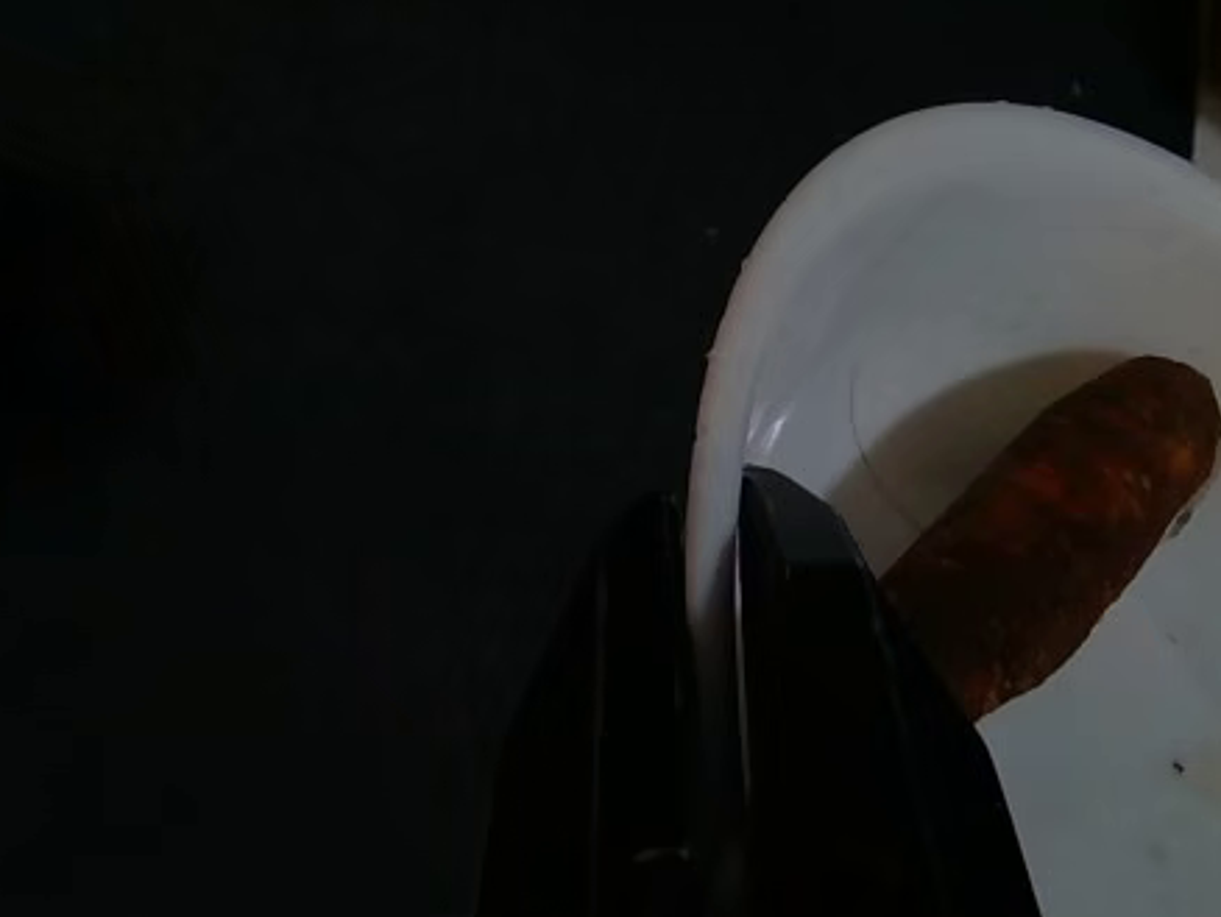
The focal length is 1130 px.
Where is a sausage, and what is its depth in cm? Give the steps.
Pixel: (1057, 530)
Endpoints: (997, 459), (1127, 585)
Apparent span = √((1127 - 997)² + (585 - 459)²) = 181 px
Real span ≈ 2.2 cm
Distance = focal length · real span / apparent span = 1130 · 2.2 / 181 = 13.7 cm
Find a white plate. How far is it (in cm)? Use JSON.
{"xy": [1166, 779], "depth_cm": 15.6}
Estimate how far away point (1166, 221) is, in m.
0.154
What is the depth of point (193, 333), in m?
0.556
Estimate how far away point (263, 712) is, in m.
0.576
